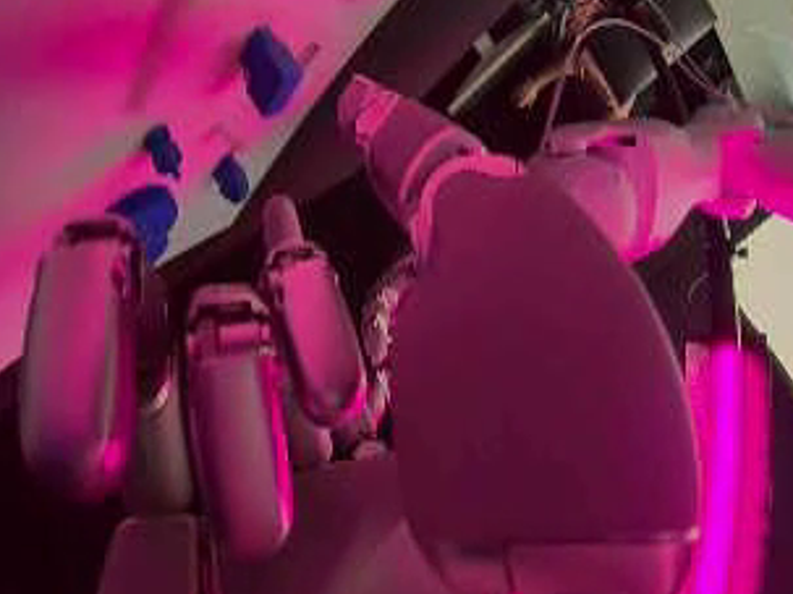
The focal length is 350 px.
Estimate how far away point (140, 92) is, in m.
0.110
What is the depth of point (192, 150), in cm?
17.7
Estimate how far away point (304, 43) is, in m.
0.179
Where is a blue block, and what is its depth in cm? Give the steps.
Location: (273, 74)
Opposite edges: (247, 88), (290, 50)
Apparent size = sqrt((290 - 247)^2 + (88 - 50)^2) = 57 px
Real size: about 2.3 cm
Depth = focal length * real size / apparent size = 350 * 2.3 / 57 = 14.1 cm
